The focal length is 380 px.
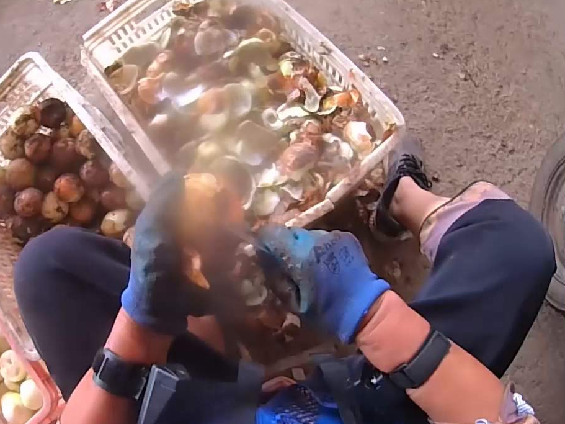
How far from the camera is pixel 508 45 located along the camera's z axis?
2.729ft

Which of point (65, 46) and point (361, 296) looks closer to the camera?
point (361, 296)

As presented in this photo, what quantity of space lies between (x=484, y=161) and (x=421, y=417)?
66.5cm

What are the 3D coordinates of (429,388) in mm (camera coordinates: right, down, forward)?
(139, 154, 300)

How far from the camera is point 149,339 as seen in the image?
314mm

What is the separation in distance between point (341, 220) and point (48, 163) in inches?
24.66

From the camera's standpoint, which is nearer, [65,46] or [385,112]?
[385,112]

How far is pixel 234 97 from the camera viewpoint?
24.61 inches

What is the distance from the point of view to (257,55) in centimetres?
62.4

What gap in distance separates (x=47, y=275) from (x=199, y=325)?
0.337 metres

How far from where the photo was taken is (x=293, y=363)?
2.417 ft

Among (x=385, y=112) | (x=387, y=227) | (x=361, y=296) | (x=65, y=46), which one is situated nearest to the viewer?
(x=361, y=296)

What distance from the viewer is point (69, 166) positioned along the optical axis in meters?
0.706

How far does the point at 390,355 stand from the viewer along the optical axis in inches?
12.40

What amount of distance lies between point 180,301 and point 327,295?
0.446 ft

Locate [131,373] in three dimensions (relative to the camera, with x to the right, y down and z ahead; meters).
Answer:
(-0.134, 0.147, 0.305)

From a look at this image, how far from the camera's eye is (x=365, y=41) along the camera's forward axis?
2.794ft

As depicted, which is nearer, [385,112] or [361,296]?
[361,296]

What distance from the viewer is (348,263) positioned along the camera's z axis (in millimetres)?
335

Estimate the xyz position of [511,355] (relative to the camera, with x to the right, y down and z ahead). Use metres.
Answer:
(0.265, 0.152, 0.351)

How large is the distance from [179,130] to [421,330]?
18.67 inches

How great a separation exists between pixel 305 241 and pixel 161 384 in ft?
0.580

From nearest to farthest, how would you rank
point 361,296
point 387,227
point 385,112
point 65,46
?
point 361,296 < point 385,112 < point 387,227 < point 65,46
